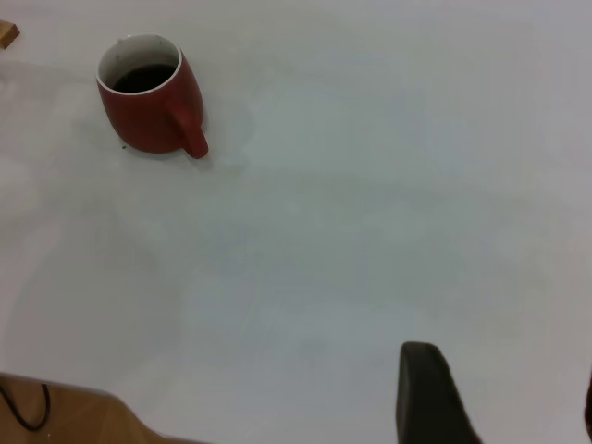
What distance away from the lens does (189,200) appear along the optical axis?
1.849 feet

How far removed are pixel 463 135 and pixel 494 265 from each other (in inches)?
5.95

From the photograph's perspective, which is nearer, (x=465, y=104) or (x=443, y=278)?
(x=443, y=278)

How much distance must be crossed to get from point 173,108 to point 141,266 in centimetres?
15.3

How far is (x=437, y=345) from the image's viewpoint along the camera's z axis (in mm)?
485

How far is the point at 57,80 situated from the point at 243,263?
32.3cm

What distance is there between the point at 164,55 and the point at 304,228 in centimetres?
22.2

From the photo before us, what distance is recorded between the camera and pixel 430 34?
0.671 metres

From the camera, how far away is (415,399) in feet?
0.322

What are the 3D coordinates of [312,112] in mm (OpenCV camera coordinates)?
(23, -125, 617)

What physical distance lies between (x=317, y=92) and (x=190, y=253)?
0.237 meters

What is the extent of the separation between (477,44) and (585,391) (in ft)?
1.310

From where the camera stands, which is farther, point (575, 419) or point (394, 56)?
point (394, 56)

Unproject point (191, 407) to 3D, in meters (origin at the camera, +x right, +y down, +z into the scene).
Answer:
(-0.082, 0.148, 0.464)

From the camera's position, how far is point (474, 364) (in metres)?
0.476

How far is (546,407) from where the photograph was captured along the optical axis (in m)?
0.458

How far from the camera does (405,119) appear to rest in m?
0.609

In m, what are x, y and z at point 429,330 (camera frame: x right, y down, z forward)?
(0.121, 0.091, 0.492)

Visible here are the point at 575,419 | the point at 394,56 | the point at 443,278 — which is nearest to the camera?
the point at 575,419

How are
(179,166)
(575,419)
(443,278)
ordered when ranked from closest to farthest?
1. (575,419)
2. (443,278)
3. (179,166)

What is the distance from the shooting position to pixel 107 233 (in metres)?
0.547

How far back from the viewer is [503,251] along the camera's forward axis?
529 millimetres

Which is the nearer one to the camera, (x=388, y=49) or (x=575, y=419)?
(x=575, y=419)
